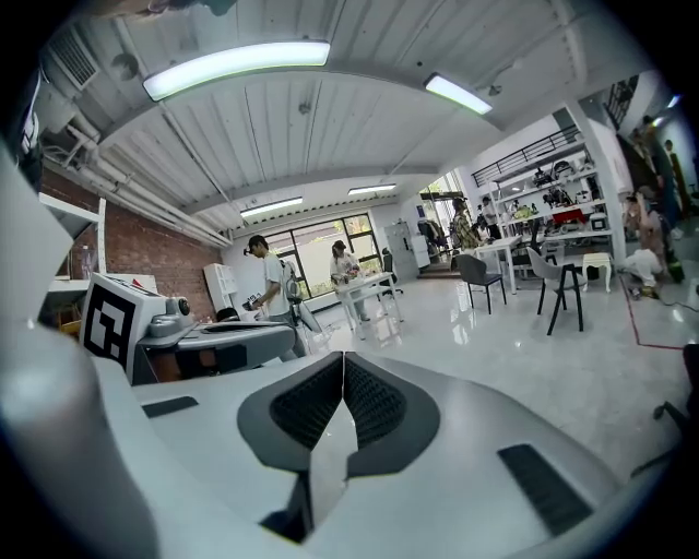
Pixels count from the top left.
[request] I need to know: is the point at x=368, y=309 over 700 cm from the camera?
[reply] no
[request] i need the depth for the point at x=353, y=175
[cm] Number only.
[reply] 286.7
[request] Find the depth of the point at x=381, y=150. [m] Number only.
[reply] 2.468
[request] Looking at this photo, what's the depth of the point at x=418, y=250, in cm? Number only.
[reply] 495.2
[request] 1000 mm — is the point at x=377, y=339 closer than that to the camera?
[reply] no
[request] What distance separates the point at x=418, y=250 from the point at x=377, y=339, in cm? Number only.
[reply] 374.6
